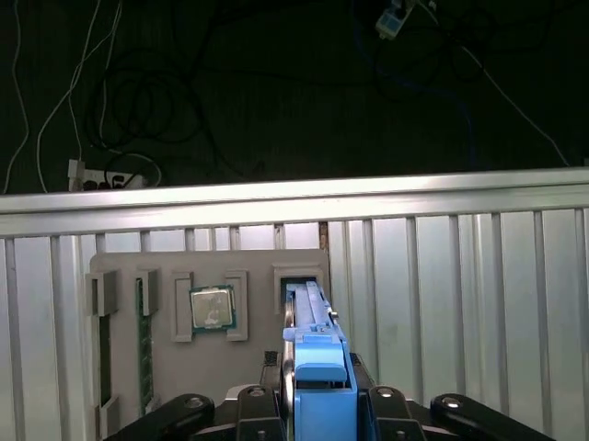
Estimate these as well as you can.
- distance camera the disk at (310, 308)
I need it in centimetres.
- 18.7 centimetres
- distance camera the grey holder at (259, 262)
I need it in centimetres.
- 31.8 centimetres
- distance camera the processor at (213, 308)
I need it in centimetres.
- 30.4 centimetres
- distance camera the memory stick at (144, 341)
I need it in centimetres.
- 30.0 centimetres
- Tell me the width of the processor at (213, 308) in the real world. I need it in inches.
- 1.4 inches
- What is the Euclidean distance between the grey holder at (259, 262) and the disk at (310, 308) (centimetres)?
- 13.7 centimetres
